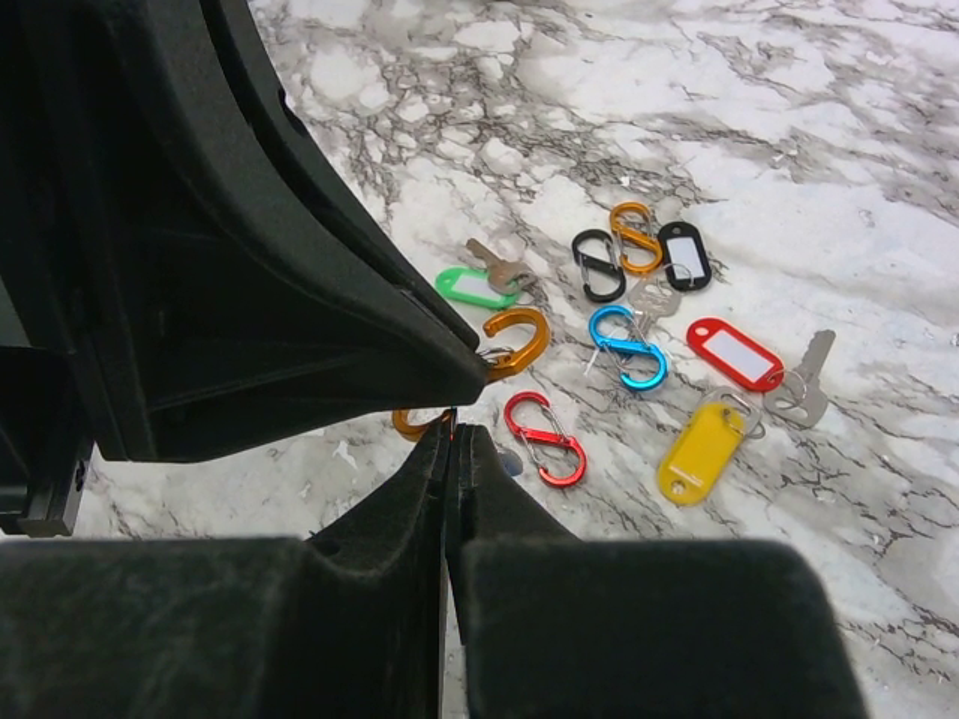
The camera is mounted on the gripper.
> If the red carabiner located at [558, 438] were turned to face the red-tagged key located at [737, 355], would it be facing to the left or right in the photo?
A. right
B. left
A. right
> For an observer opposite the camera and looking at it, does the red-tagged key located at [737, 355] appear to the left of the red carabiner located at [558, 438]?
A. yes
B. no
A. yes
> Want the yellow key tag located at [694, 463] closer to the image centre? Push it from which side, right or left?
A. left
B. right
B. right
